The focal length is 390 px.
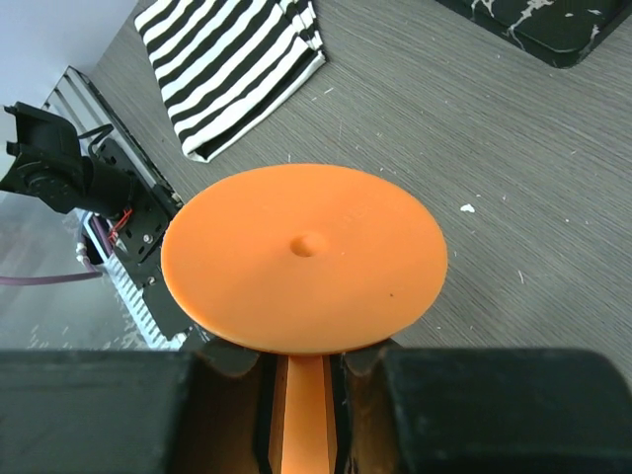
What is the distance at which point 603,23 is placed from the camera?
10.59 inches

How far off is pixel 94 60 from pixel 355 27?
19.98 inches

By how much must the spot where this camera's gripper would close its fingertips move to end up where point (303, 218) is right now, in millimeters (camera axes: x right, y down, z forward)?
(0, -24, -40)

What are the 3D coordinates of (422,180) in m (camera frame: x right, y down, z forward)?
(0.094, -0.052, 0.327)

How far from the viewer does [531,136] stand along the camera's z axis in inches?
11.59

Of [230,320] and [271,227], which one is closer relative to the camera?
[230,320]

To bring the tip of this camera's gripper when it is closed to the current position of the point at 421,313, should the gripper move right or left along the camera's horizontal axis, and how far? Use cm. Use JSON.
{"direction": "right", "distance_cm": 2.7}

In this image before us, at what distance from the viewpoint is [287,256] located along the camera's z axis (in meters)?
0.099

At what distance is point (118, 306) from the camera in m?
0.471

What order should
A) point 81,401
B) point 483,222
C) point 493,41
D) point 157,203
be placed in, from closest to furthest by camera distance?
point 81,401, point 483,222, point 493,41, point 157,203

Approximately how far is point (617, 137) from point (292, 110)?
10.97 inches

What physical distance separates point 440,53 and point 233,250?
0.324 meters

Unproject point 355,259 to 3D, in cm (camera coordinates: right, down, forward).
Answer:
(1.1, 0.4, 9.8)

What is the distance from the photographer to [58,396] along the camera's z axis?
0.104 ft

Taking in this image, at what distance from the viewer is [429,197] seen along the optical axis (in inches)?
12.68

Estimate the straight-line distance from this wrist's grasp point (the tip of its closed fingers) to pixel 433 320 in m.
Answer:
0.187

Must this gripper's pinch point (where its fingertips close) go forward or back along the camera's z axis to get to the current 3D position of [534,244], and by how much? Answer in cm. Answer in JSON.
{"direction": "forward", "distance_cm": 13.0}

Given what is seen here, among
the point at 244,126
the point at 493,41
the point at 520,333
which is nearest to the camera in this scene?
the point at 520,333

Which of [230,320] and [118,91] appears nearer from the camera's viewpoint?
[230,320]

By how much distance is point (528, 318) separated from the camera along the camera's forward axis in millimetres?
272

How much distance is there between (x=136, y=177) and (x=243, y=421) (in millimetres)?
493

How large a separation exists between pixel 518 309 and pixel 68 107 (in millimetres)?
691

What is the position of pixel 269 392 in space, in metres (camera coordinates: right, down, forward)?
(-0.008, 0.029, 0.074)

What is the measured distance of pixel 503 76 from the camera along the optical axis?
0.313 meters

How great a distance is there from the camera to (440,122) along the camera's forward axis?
33.0 cm

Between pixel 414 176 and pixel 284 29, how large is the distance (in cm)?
22.6
